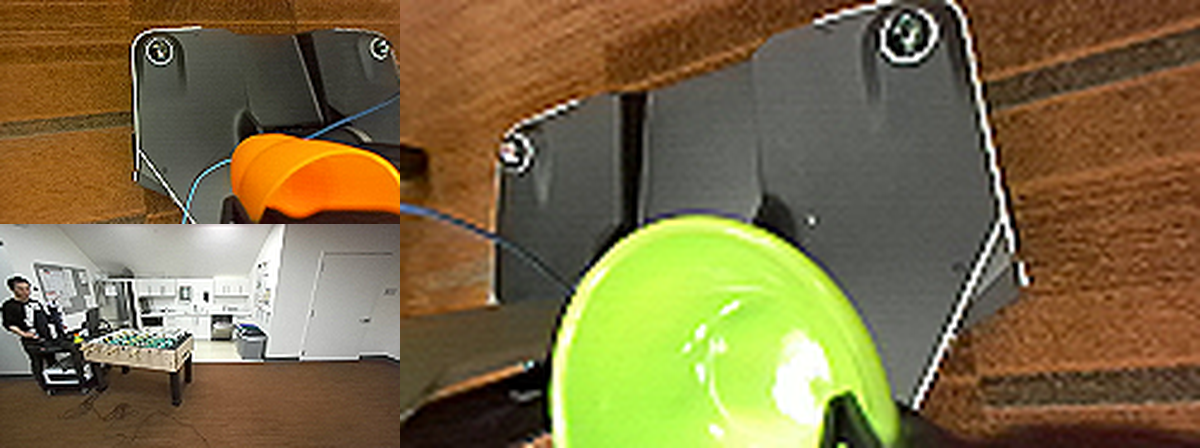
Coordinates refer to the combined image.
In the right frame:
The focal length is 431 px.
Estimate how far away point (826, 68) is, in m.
0.46
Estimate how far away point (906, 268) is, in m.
0.40
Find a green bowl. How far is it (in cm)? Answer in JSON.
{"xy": [716, 345], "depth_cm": 17.0}
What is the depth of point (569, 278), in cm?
54.6
